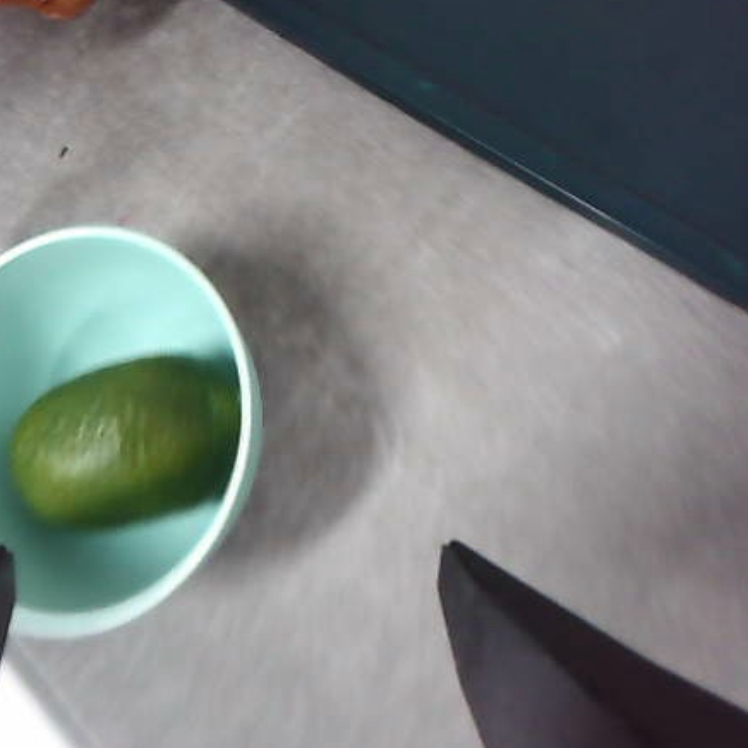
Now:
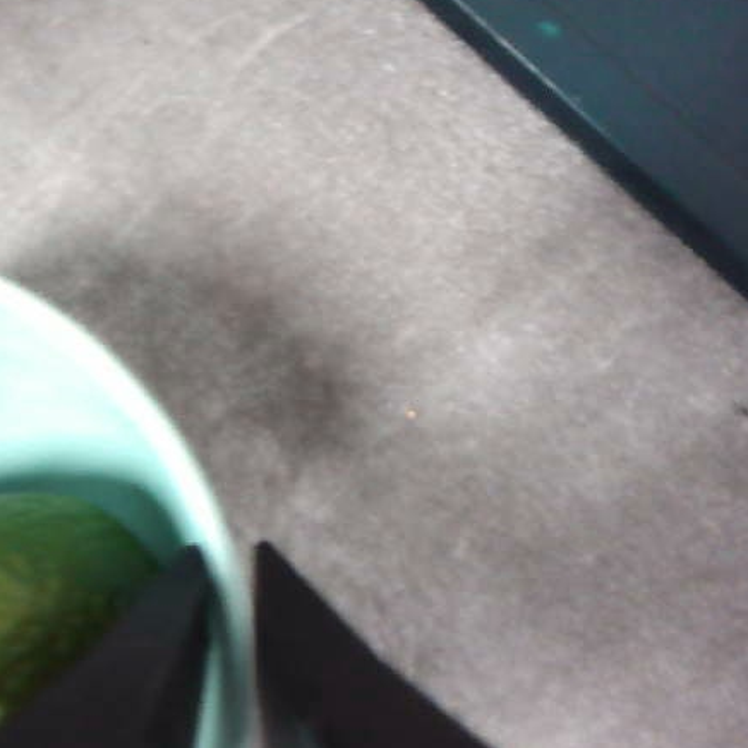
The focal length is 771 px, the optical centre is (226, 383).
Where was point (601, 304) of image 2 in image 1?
[480, 222]
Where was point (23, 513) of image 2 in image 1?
[174, 357]
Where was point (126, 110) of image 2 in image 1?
[217, 171]
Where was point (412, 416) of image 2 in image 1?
[383, 301]
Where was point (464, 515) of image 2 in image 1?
[419, 350]
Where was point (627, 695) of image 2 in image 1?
[525, 436]
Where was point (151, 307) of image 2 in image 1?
[238, 269]
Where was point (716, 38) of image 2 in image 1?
[519, 73]
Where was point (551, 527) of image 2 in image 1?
[469, 348]
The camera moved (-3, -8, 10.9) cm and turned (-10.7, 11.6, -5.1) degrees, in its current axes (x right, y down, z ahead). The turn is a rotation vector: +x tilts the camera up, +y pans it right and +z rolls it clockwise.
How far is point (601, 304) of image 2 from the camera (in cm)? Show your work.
Same point in image 1: (480, 222)
Lens distortion: small
Corrected for the turn = (480, 222) rotated by (10.7, -11.6, 5.1) degrees = (344, 92)
Disparity in x = 344 - 601 = -257 px
Pixels from centre = 344 - 226 = 118 px
Depth = (focal length * move right - pixels from centre * move ahead) / disparity = (771 * (-3) - 118 * 10.9) / (-257) = (-2313 - 1286.2) / (-257) = -3599.2 / (-257) = 14.0 cm
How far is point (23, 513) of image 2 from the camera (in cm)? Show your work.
Same point in image 1: (174, 357)
Lens distortion: small
Corrected for the turn = (174, 357) rotated by (10.7, -11.6, 5.1) degrees = (19, 194)
Disparity in y = 194 - 513 = -319 px
Pixels from centre = 194 - 383 = -189 px
Depth = (focal length * move down - pixels from centre * move ahead) / disparity = (771 * (-8) - (-189) * 10.9) / (-319) = (-6168 - (-2060.1)) / (-319) = -4107.9 / (-319) = 12.9 cm
